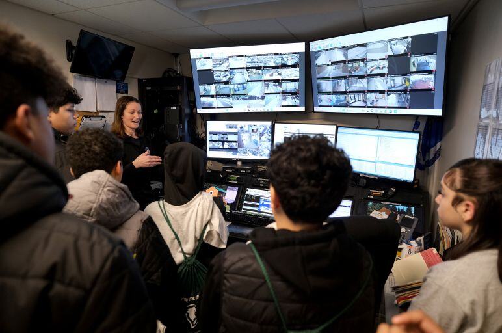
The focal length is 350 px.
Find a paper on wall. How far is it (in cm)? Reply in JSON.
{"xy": [85, 92], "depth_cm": 292.0}
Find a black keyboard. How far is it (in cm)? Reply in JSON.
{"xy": [249, 218], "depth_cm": 261.6}
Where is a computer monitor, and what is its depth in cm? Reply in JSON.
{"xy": [382, 71], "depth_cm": 250.3}
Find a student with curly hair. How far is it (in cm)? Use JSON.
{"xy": [102, 185], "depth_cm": 135.6}
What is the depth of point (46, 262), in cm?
88.5
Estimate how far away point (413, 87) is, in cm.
240.7
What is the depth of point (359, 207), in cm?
252.1
